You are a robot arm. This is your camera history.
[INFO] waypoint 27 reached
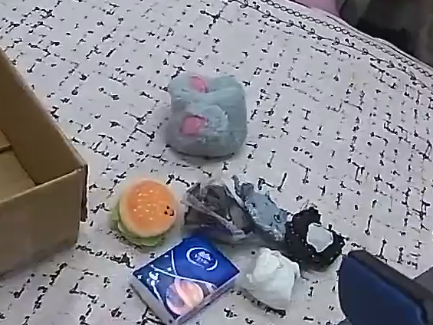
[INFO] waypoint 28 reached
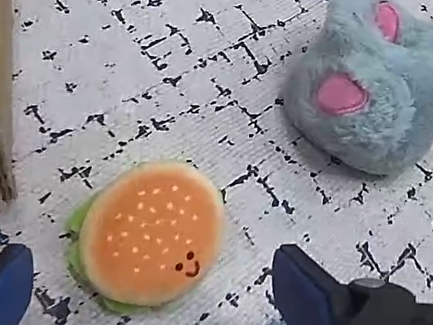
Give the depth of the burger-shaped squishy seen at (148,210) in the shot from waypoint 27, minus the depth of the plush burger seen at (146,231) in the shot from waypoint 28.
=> 10.3 inches.
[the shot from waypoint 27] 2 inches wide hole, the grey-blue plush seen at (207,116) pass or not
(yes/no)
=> No.
